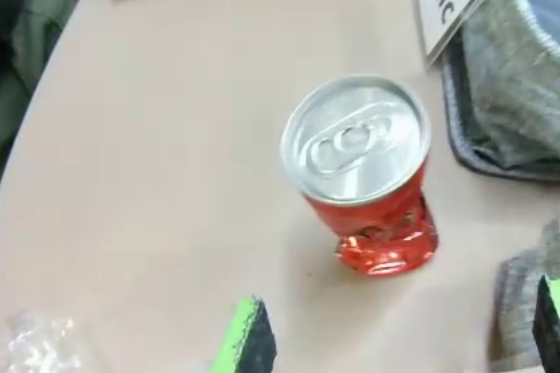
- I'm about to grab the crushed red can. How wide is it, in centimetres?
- 4.4 cm
